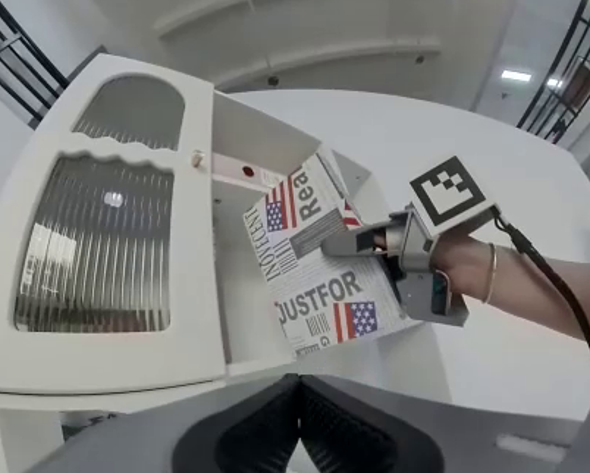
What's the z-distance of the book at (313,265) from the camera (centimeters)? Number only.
31.4
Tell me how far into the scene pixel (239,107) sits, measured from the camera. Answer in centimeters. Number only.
58.2
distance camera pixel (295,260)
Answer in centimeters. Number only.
33.5
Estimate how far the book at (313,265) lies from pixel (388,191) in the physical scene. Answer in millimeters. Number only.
744
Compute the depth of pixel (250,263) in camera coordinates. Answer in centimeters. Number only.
62.6
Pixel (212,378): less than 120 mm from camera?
no
